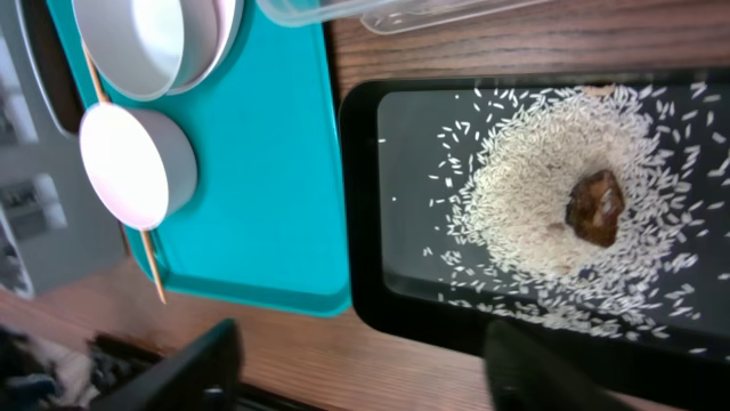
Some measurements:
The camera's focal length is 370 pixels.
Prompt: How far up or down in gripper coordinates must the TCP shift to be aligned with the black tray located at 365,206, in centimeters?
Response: Down: 5 centimeters.

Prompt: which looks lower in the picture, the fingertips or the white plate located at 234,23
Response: The fingertips.

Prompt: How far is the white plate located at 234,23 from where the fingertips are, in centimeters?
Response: ~27 centimeters.

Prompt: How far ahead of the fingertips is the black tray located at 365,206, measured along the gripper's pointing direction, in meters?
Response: ~0.19 meters.

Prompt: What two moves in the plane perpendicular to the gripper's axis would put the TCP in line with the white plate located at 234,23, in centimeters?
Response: Left: 10 centimeters / up: 8 centimeters.

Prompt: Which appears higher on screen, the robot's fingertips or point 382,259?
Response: Point 382,259.

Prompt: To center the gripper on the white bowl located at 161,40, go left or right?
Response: Left.

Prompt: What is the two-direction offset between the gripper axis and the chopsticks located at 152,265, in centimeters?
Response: Left: 24 centimeters / down: 17 centimeters.

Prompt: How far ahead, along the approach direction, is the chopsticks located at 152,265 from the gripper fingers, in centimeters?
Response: ~28 centimeters.

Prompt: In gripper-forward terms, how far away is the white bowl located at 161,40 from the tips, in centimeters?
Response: ~29 centimeters.

